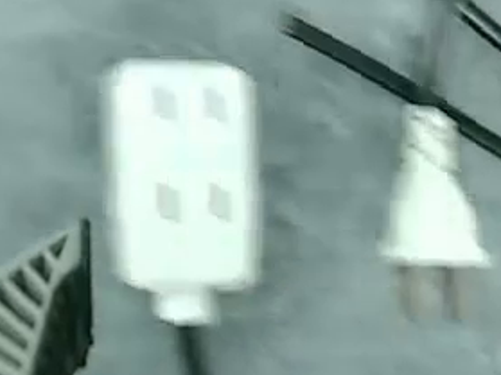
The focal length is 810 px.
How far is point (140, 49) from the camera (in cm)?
20.5
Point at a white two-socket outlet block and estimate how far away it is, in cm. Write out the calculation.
Position in the image: (180, 171)
Edge pixels: (176, 60), (187, 325)
Apparent size = √((187 - 176)² + (325 - 60)²) = 265 px
Physical size ≈ 6.0 cm
Depth = focal length · physical size / apparent size = 810 · 6.0 / 265 = 18.3 cm
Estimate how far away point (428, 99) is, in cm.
22.0
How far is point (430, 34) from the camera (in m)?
0.23
